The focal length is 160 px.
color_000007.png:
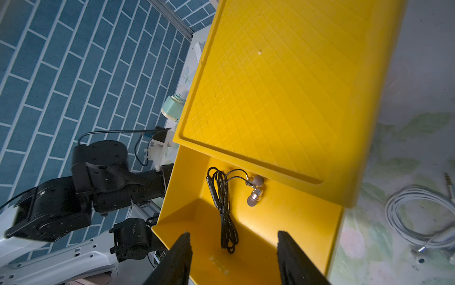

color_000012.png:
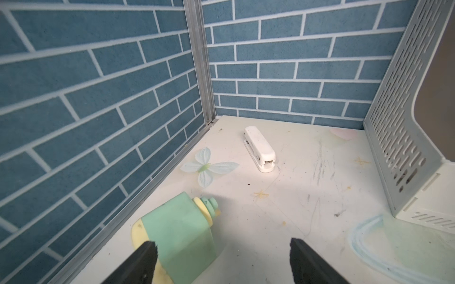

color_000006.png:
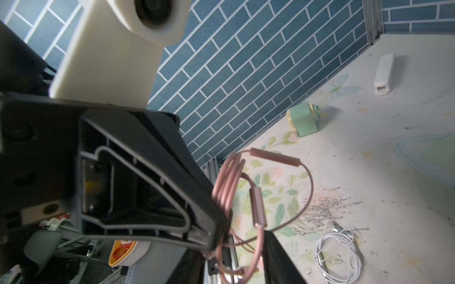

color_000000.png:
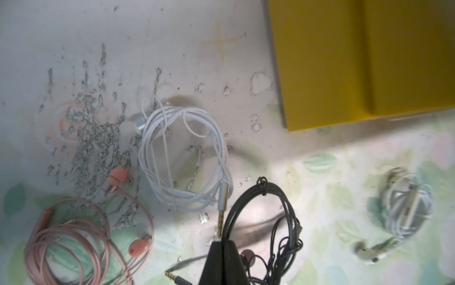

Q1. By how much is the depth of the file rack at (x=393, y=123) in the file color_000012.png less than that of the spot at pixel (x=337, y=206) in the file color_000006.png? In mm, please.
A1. 74mm.

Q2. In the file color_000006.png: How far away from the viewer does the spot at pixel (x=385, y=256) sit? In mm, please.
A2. ~250mm.

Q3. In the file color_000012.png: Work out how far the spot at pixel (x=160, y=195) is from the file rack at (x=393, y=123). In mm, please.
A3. ~406mm.

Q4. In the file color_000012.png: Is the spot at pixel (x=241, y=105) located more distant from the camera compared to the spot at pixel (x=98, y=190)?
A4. Yes.

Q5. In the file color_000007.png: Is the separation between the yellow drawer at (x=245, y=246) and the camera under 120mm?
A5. No.

